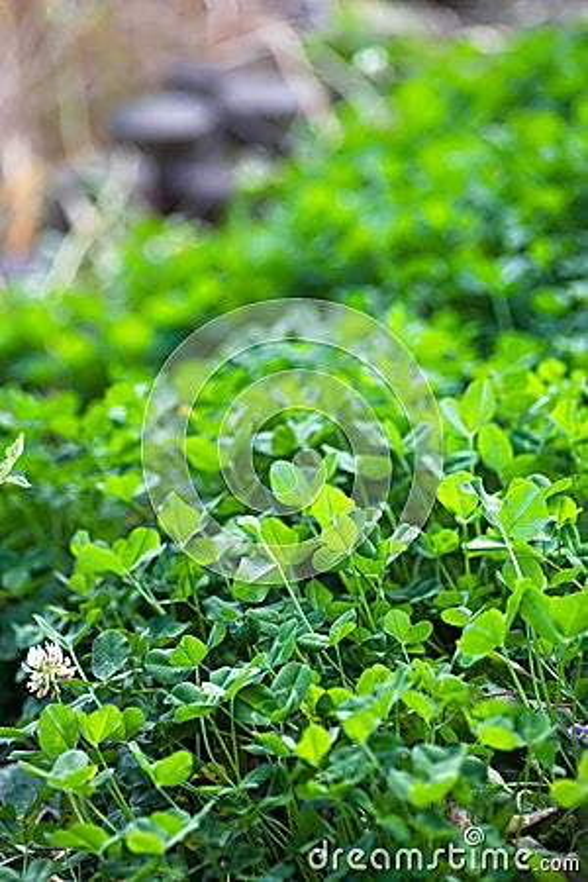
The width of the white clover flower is 0.018m.
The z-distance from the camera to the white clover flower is 0.644m.
